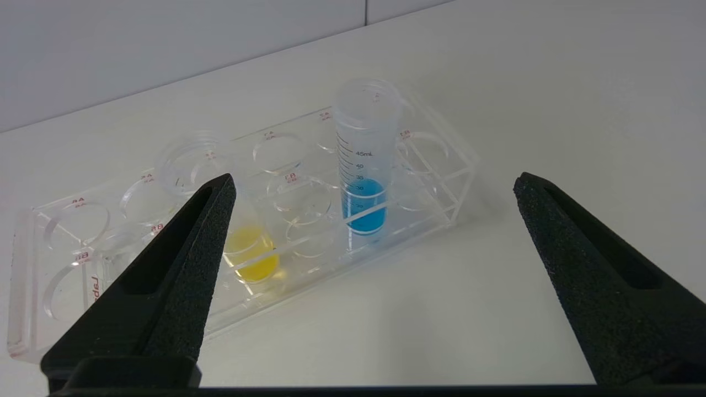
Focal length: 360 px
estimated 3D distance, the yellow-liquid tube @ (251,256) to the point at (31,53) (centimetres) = 26.3
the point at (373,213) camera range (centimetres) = 21.4
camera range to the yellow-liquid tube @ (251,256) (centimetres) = 20.1
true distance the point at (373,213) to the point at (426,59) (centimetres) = 23.2
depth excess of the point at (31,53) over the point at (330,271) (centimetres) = 3.9
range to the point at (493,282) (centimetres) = 24.0
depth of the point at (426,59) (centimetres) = 37.4
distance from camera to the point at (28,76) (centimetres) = 29.6
